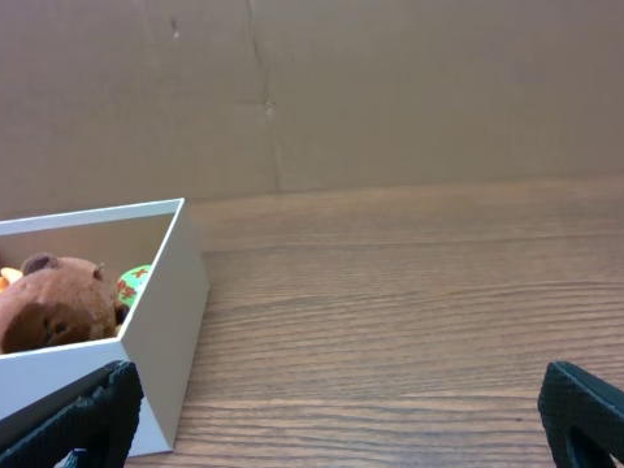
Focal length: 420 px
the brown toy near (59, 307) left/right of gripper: left
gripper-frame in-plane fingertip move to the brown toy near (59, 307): 16.0 centimeters left; 6.9 centimeters down
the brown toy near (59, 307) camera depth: 24.2 centimeters
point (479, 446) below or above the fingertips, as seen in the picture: below
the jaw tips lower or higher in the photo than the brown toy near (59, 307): lower
